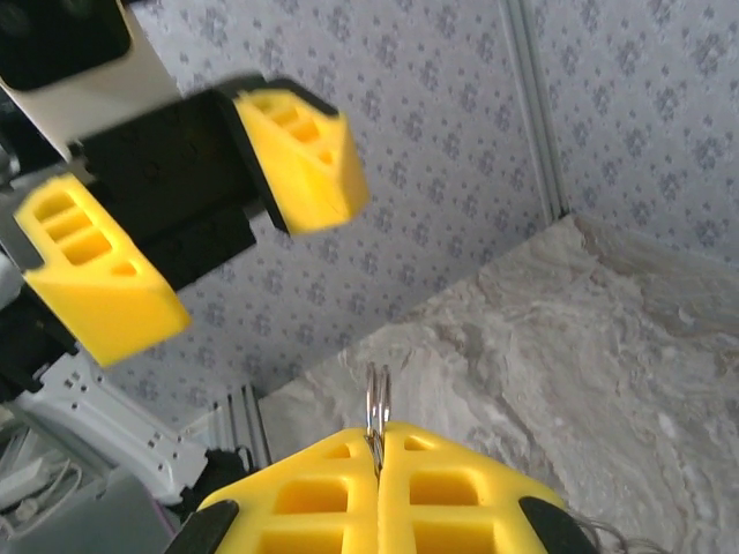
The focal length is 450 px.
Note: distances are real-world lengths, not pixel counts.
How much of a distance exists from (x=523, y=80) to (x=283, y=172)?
0.797m

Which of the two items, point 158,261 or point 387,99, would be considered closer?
point 158,261

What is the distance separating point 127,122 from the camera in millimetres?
159

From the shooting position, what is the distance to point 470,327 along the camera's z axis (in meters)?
0.756

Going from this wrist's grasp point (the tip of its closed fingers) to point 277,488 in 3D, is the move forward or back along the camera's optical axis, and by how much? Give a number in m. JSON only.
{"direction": "back", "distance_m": 0.024}

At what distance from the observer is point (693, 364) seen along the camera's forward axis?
54.8cm

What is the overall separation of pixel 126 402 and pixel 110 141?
1.339 feet

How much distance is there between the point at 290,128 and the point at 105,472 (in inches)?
35.31

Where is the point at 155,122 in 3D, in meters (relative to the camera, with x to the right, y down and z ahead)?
(-0.079, -0.057, 0.165)

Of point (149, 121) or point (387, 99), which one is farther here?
point (387, 99)

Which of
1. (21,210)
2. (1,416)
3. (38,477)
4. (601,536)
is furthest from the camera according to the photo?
(1,416)

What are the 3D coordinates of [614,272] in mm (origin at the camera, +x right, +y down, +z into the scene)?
(396, -7, 727)

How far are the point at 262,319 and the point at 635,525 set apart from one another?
62.6 centimetres

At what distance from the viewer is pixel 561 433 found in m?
0.543

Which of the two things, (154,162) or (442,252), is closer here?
(154,162)

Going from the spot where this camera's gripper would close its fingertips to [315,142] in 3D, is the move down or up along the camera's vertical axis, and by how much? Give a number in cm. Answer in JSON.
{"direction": "up", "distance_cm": 8.0}

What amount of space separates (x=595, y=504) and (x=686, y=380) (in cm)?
19.7

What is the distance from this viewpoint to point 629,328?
628 millimetres

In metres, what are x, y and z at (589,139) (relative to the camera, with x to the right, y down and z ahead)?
(0.385, -0.245, 0.790)

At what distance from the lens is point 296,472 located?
0.072m

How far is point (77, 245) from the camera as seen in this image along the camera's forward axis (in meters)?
0.121

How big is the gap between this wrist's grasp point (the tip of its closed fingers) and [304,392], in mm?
721

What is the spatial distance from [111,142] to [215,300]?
0.656 meters

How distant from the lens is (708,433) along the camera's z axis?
0.479 m

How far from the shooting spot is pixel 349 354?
82.3 cm

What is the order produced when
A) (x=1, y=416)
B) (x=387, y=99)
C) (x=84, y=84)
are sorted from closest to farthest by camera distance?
1. (x=84, y=84)
2. (x=387, y=99)
3. (x=1, y=416)

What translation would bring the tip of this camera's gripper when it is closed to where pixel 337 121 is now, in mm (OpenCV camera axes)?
(-12, -89, 61)
